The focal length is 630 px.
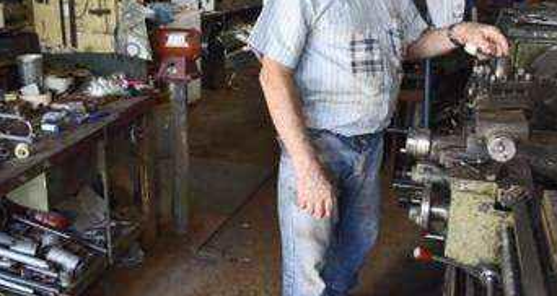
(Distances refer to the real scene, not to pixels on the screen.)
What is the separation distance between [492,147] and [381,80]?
17.4 inches

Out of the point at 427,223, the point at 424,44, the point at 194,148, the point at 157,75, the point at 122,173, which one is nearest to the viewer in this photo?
the point at 427,223

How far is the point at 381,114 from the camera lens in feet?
5.90

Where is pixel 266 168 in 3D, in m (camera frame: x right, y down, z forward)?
(-0.09, 0.13, 3.99)

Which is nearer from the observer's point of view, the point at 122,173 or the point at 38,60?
the point at 38,60

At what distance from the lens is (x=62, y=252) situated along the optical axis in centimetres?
225

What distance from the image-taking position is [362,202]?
1.96 metres

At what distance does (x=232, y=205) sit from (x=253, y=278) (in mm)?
762

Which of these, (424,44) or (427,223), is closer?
(427,223)

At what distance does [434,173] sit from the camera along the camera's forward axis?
157 cm

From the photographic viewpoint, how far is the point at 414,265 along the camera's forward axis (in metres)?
2.82

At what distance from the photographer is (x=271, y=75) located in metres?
1.61

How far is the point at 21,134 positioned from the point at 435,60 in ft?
8.76

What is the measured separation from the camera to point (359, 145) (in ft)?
6.05

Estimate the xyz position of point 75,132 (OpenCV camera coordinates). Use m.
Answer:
(-0.73, -0.06, 2.20)

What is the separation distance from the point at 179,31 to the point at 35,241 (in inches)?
43.1

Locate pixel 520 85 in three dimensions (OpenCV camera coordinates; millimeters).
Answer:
(754, -198, 2062)

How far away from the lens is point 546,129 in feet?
6.38

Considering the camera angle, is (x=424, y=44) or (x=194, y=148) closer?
(x=424, y=44)

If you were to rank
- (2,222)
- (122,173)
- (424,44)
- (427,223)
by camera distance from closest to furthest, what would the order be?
(427,223)
(424,44)
(2,222)
(122,173)

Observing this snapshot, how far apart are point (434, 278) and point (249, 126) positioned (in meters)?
2.47

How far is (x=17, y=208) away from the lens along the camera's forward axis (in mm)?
2500

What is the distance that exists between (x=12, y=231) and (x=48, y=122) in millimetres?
503
